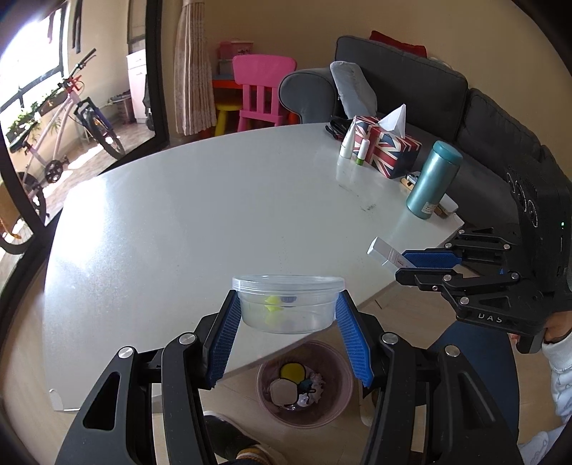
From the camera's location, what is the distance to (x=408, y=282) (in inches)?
6.78

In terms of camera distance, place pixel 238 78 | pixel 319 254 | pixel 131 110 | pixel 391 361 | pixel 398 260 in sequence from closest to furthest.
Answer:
pixel 391 361, pixel 398 260, pixel 319 254, pixel 238 78, pixel 131 110

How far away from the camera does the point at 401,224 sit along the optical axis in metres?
0.38

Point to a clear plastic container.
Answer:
[287,304]

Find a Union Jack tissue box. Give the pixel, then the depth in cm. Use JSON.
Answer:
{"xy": [387, 144], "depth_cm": 44.1}

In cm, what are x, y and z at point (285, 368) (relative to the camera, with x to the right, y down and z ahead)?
(-0.9, 37.3, 57.7)

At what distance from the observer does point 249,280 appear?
0.10 m

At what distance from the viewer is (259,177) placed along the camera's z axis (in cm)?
42.4

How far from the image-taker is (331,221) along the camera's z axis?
366mm

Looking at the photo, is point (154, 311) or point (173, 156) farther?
point (173, 156)

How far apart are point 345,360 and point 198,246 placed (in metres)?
0.39

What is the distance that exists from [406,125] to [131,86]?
2.55 m

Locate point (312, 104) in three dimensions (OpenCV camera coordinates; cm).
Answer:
(9.2, -52.3, 71.1)

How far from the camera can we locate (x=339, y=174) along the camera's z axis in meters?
0.47

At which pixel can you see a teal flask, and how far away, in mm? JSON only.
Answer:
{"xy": [431, 178], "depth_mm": 339}

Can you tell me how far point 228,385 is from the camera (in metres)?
0.55

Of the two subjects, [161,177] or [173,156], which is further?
[173,156]

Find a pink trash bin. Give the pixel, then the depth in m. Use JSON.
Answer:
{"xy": [304, 385], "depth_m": 0.541}

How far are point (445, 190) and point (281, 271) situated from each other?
1.143ft

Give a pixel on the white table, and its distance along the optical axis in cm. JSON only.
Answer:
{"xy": [178, 214], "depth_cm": 34.4}

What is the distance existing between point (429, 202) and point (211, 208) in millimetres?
414

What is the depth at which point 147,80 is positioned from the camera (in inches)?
36.58
